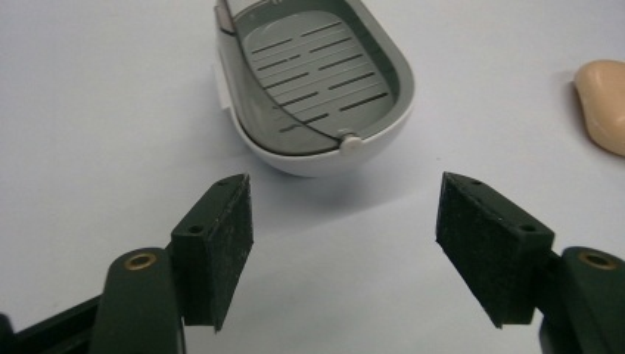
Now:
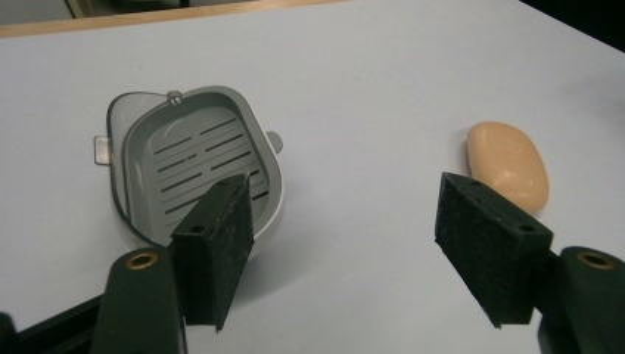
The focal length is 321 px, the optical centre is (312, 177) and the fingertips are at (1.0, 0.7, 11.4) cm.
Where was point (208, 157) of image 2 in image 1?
[314, 58]
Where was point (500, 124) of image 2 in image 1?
[617, 63]
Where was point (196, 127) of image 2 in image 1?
[297, 29]
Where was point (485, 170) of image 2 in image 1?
[604, 107]
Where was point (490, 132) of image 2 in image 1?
[605, 70]
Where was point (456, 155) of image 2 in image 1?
[561, 96]
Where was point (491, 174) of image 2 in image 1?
[613, 111]
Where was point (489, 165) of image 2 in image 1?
[608, 102]
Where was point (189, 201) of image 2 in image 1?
[295, 99]
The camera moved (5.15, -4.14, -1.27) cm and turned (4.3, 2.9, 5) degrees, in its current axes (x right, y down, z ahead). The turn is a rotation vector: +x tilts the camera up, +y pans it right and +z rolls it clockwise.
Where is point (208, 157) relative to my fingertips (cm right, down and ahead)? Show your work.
Same point in image 1: (314, 58)
Lens distortion: small
Without the rotation = (314, 58) rotated by (-4.3, -2.9, -5) degrees = (289, 85)
Disparity in x = 289 - 208 = 81 px
Pixels from centre = 289 - 312 = -23 px
Depth = (focal length * move right - pixels from centre * move ahead) / disparity = (321 * 5.15 - (-23) * (-1.27)) / 81 = (1653.15 - 29.21) / 81 = 1623.94 / 81 = 20.0 cm
Right of the camera = (x - centre x) * depth / focal length = (208 - 312) * 20.0 / 321 = -6.5 cm
Down from the camera = (y - centre y) * depth / focal length = (157 - 177) * 20.0 / 321 = -1.2 cm
Offset = (right, down, depth) - fingertips = (-6.5, -1.2, 20.0) - (1.0, 0.7, 11.4) = (-7.5, -1.9, 8.6) cm
Between the fingers? no
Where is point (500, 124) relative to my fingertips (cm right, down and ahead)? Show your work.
Same point in image 1: (617, 63)
Lens distortion: small
Without the rotation = (617, 63) rotated by (-4.3, -2.9, -5) degrees = (571, 70)
Disparity in x = 571 - 500 = 71 px
Pixels from centre = 571 - 312 = 259 px
Depth = (focal length * move right - pixels from centre * move ahead) / disparity = (321 * 5.15 - 259 * (-1.27)) / 71 = (1653.15 - (-328.93)) / 71 = 1982.08 / 71 = 27.9 cm
Right of the camera ~ 16.5 cm
Down from the camera ~ -4.6 cm
Offset = (right, down, depth) - fingertips = (16.5, -4.6, 27.9) - (1.0, 0.7, 11.4) = (15.5, -5.3, 16.5) cm
Between the fingers? no
